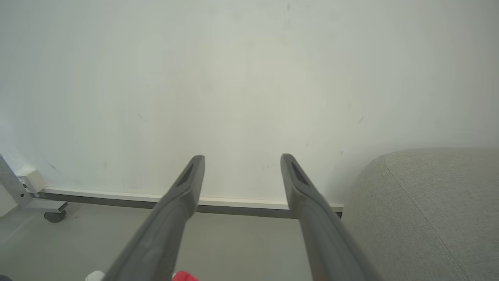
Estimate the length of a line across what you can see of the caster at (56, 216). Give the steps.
Physical size: about 6.6 cm
Edge pixels: (45, 218), (64, 216)
Size in the image = sqrt((64 - 45)^2 + (218 - 216)^2) = 19 px
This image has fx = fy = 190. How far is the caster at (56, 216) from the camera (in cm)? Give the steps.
Distance from the camera = focal length * physical size / size in the image = 190 * 6.6 / 19 = 66.0 cm
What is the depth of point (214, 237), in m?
0.590
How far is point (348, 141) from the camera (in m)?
0.475
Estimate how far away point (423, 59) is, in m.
0.374
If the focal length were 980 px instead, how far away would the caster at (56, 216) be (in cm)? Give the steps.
Distance from the camera = focal length * physical size / size in the image = 980 * 6.6 / 19 = 340.4 cm
